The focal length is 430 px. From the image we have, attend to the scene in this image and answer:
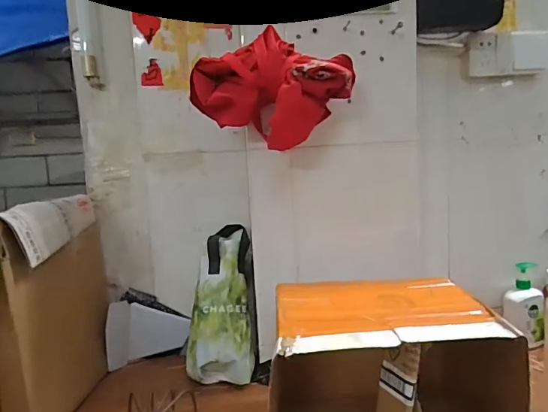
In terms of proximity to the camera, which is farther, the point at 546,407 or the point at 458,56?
the point at 458,56

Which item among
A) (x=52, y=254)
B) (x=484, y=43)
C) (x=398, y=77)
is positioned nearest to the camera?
(x=52, y=254)

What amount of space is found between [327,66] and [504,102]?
1.769ft

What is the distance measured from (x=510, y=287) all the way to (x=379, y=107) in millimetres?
546

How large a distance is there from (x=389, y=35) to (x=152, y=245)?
69.4 centimetres

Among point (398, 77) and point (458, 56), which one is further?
point (458, 56)

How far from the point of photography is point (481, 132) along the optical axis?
3.362 ft

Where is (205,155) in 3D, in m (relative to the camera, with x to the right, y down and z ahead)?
(-0.159, -0.117, 1.004)

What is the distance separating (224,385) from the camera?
2.942ft

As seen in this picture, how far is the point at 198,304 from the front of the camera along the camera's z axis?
898 mm

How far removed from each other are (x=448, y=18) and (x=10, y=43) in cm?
146.9

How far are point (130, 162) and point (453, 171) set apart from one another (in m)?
0.761

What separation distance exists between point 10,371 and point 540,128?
46.74 inches

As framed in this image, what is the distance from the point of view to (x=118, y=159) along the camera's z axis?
995mm

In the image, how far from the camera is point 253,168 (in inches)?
34.29

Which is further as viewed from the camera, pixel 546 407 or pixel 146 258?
pixel 146 258

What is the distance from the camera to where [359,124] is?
87.8 centimetres

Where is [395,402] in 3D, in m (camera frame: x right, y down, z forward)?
(0.169, 0.274, 0.604)

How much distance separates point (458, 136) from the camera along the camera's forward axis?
40.25 inches

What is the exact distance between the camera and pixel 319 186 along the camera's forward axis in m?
0.890

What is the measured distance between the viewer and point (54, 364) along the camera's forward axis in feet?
2.474

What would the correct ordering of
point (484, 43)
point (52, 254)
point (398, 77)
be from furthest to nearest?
point (484, 43) > point (398, 77) > point (52, 254)

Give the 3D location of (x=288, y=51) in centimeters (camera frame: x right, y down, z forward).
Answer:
(2.5, -26.4, 74.1)
